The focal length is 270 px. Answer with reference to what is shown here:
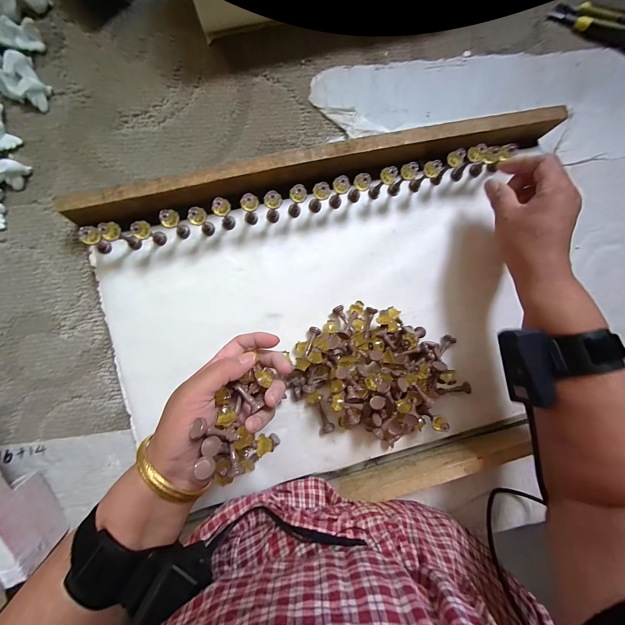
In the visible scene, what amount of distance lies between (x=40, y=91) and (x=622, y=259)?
0.79 metres

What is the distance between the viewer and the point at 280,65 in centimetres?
34.2

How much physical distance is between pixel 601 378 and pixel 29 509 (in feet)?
1.88

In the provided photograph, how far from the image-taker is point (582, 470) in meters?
0.22

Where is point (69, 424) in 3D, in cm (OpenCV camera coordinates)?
(-28.8, 13.3, 31.4)

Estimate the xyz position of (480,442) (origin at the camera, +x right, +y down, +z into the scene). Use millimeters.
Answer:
(212, 164, 336)

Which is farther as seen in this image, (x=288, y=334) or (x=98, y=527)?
(x=288, y=334)

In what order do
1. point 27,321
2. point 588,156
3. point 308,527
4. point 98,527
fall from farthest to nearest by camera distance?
point 588,156 → point 27,321 → point 308,527 → point 98,527

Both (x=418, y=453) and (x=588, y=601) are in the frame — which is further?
(x=418, y=453)

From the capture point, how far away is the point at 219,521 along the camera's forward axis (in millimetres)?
250

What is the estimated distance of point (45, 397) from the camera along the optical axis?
1.025 feet

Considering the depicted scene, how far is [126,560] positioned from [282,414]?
0.18 meters

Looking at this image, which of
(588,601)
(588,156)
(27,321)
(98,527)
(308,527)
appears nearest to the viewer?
(588,601)

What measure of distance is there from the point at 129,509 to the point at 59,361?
0.22 m

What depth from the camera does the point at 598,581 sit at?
0.17 m

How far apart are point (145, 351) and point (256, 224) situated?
199 mm

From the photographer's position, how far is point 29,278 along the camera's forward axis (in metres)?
0.31

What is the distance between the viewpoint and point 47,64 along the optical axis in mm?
307

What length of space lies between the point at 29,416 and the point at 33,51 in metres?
0.42

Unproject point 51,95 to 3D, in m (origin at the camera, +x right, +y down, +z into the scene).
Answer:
(-0.302, -0.251, 0.306)

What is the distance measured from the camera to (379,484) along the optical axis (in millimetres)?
306

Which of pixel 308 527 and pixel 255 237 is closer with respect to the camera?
pixel 308 527

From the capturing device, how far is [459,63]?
364 millimetres
